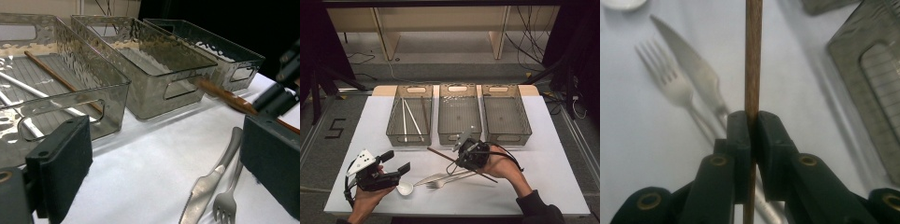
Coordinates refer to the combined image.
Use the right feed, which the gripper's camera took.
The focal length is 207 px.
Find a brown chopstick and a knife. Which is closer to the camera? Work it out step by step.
Brown chopstick: at (752, 57), depth ≈ 8.4 cm
Knife: at (694, 66), depth ≈ 19.5 cm
Comparison: 8.4 < 19.5
Closer to the camera: brown chopstick
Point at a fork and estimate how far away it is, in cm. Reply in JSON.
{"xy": [670, 87], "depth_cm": 18.9}
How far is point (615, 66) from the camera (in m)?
0.192
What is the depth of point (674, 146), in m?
0.179
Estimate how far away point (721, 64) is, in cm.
19.7
